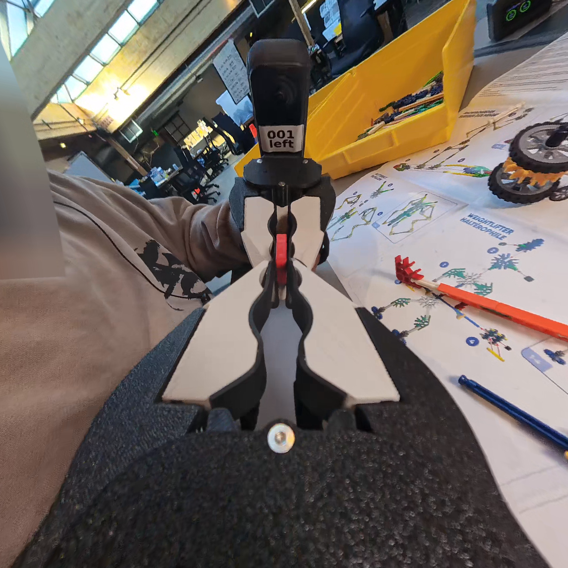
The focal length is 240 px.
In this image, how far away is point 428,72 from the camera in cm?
46.7

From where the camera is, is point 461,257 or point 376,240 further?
point 376,240

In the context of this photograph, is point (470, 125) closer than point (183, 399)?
No

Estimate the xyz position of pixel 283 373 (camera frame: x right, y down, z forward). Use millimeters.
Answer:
(0, 86, 229)

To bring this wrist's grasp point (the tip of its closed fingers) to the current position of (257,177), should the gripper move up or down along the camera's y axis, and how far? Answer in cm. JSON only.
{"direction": "up", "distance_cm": 8.1}

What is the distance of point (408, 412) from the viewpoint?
6.0 centimetres

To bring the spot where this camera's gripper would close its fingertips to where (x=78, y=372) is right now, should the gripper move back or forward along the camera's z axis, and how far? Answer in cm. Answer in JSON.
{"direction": "forward", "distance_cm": 3.0}

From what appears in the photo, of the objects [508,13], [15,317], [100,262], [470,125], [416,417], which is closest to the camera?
[416,417]

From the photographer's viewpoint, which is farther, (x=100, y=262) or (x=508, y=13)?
(x=508, y=13)

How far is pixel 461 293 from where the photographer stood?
172mm

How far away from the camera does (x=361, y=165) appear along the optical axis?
15.61 inches

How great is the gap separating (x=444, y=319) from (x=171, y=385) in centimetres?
18.7

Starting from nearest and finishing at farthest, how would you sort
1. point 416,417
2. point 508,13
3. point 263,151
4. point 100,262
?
point 416,417 → point 263,151 → point 100,262 → point 508,13

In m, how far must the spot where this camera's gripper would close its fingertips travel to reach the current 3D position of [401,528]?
0.127

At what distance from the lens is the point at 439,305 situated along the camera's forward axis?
0.608ft

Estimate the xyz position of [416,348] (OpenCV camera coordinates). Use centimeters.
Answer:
(9.7, 4.7, 17.4)

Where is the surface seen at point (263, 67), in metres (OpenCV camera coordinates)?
(-0.014, -0.146, 0.161)

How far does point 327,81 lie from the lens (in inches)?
178.48

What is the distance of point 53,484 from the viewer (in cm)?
14.9

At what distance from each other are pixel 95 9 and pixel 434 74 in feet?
18.222

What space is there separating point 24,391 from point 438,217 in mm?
367

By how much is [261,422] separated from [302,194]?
0.672 ft

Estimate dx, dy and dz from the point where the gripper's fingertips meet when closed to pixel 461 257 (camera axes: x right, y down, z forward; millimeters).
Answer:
(150, -8, 48)

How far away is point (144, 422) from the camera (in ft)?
0.190

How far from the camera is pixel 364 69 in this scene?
511 millimetres

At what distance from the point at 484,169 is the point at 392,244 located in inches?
4.79

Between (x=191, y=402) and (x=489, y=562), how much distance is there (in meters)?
0.063
